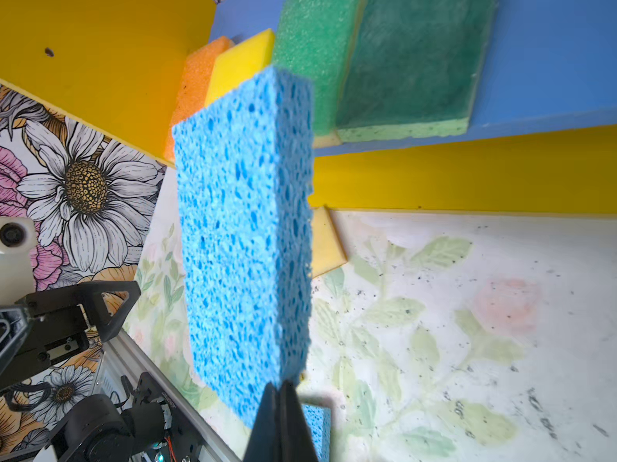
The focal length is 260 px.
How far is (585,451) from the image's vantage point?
199 mm

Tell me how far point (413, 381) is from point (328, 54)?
10.60 inches

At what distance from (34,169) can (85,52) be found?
397 mm

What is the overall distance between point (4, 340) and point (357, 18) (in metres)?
0.301

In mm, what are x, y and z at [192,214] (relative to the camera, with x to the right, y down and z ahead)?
(-52, -7, 113)

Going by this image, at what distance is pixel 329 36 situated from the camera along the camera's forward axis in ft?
0.606

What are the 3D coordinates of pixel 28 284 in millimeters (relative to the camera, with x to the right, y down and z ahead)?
(-278, 49, 228)

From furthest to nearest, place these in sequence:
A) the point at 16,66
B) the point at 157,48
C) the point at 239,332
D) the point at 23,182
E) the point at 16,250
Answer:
the point at 23,182 → the point at 157,48 → the point at 16,250 → the point at 16,66 → the point at 239,332

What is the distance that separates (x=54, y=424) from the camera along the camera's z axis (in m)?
0.524

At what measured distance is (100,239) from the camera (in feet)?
1.802

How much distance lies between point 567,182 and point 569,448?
0.601ft

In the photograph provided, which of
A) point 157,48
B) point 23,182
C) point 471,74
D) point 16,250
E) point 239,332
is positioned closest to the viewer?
point 239,332

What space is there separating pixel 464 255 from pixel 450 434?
14.8 centimetres

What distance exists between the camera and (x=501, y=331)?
0.236 m

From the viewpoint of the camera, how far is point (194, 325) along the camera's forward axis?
4.90 inches

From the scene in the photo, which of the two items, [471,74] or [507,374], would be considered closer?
[471,74]

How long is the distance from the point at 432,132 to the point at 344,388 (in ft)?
0.826

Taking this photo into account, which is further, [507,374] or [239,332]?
[507,374]

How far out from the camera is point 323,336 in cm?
31.1

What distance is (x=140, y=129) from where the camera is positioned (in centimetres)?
25.7

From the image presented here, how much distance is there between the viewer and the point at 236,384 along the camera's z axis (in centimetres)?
10.1

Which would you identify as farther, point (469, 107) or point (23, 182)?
point (23, 182)

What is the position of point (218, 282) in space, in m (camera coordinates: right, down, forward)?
(-0.037, 0.020, 0.103)
